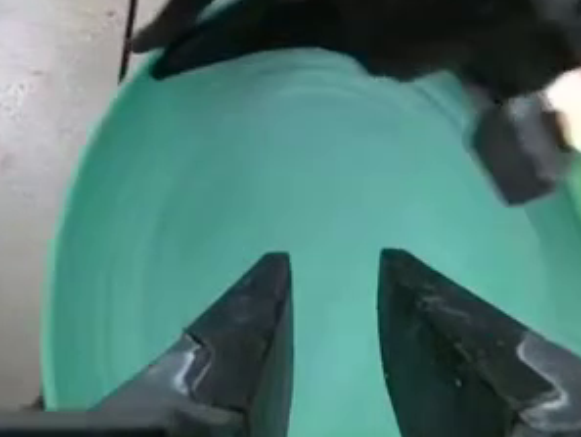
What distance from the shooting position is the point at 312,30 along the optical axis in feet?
0.542

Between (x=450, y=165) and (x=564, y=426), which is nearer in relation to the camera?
(x=564, y=426)

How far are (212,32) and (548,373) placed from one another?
0.454ft

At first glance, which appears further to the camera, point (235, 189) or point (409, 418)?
point (235, 189)

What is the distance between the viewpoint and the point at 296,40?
0.554 ft

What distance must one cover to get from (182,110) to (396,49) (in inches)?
2.95

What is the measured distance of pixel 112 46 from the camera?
45.39 inches

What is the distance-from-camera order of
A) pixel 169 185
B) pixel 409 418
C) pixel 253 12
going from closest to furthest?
1. pixel 409 418
2. pixel 253 12
3. pixel 169 185

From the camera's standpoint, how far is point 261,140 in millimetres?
213

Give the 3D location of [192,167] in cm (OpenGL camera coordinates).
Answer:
(-3.2, 1.7, -20.6)

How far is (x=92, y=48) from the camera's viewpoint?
1.143 metres

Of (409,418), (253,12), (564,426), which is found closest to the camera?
(564,426)

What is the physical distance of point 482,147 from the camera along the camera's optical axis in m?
0.170

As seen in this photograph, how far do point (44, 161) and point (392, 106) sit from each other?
930 mm

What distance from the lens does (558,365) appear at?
6.8cm

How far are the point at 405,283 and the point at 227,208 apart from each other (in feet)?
0.418

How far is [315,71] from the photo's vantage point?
8.21 inches

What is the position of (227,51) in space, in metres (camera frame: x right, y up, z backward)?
(-0.018, 0.047, -0.177)

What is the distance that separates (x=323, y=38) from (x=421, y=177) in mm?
80

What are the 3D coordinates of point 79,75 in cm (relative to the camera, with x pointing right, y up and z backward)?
(-38.2, 25.8, -111.4)

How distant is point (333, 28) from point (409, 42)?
0.074 feet

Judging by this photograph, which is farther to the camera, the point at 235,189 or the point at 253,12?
the point at 235,189

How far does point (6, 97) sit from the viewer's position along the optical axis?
1.070 meters
